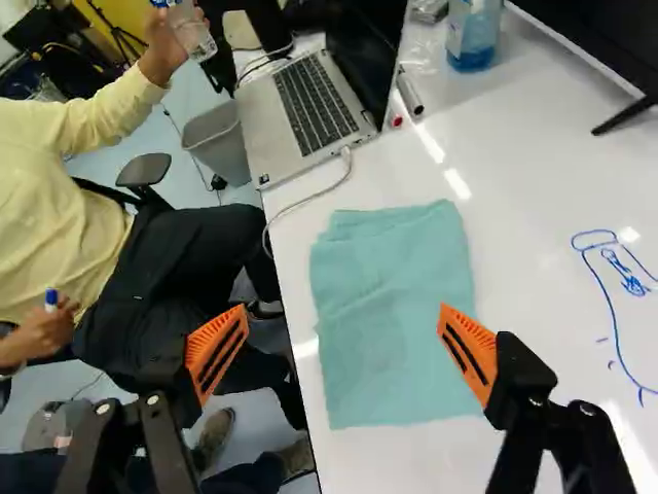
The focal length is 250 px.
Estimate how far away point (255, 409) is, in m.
1.035
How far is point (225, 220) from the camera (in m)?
0.626
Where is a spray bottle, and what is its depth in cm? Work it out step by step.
Pixel: (473, 36)
Edge pixels: (446, 33), (497, 37)
Apparent size = sqrt((497 - 446)^2 + (37 - 33)^2) = 51 px
Physical size ≈ 7.4 cm
Distance from the camera = focal length * physical size / apparent size = 250 * 7.4 / 51 = 36.3 cm
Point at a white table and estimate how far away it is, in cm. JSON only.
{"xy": [546, 145], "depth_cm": 31.1}
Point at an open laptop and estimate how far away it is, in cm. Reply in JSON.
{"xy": [307, 107], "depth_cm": 45.2}
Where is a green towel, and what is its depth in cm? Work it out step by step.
Pixel: (391, 319)
Edge pixels: (384, 209), (406, 425)
Apparent size = sqrt((406 - 384)^2 + (425 - 209)^2) = 217 px
Physical size ≈ 23.9 cm
Distance from the camera = focal length * physical size / apparent size = 250 * 23.9 / 217 = 27.5 cm
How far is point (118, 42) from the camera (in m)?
2.591
